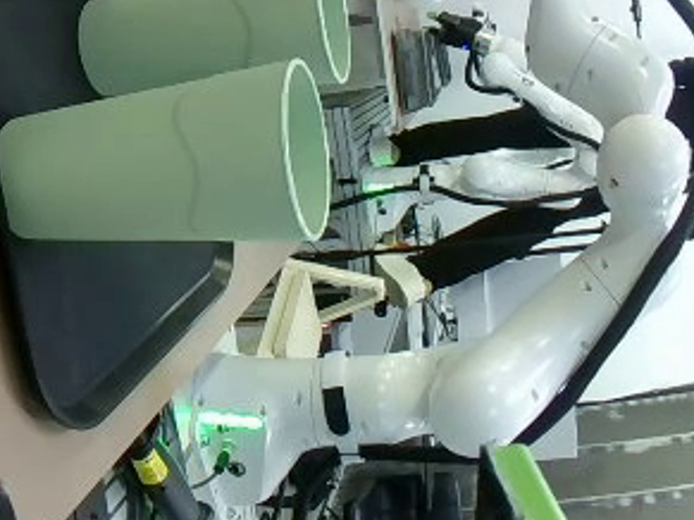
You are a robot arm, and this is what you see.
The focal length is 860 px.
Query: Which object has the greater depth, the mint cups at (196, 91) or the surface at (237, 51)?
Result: surface at (237, 51)
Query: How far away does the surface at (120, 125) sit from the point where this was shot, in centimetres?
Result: 37.5
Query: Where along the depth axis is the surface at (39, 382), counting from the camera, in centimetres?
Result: 42.2
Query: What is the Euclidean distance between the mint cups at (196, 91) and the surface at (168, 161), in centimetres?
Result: 3.3
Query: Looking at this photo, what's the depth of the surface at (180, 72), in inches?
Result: 18.5
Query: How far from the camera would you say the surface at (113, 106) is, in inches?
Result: 15.2
